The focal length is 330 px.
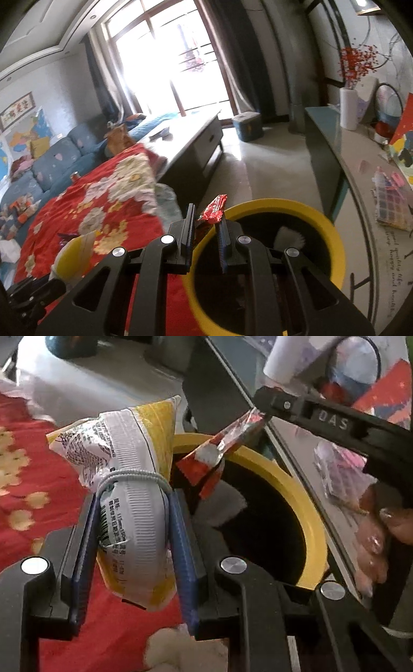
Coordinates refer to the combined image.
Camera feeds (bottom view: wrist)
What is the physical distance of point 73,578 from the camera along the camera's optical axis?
76mm

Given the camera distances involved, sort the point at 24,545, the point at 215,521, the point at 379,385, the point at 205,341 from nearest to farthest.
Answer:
the point at 24,545, the point at 215,521, the point at 379,385, the point at 205,341

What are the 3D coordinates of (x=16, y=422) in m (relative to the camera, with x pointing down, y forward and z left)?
(-0.068, 0.249, 0.167)

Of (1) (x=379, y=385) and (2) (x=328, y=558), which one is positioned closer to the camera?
(2) (x=328, y=558)

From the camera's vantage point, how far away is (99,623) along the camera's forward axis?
0.567 ft

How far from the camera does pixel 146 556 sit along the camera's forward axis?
4.28 inches

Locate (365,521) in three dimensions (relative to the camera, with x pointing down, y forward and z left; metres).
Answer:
(0.017, 0.201, -0.106)

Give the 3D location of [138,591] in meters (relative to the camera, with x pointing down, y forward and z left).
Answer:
(0.032, 0.114, 0.023)

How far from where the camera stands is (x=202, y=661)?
18.3 centimetres

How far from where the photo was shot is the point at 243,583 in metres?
0.079

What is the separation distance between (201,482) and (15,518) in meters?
0.139

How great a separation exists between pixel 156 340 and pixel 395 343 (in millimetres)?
1348

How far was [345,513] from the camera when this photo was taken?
0.615 meters

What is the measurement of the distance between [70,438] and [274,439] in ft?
2.200

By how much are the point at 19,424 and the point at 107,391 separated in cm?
128.1

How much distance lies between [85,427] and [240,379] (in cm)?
87.3

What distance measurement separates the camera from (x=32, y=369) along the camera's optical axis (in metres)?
1.316

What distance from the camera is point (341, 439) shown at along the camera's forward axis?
0.562ft

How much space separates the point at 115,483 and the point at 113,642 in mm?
102

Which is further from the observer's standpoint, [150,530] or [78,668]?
[78,668]

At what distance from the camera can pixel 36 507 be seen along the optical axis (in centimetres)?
20.7

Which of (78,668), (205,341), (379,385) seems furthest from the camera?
(205,341)
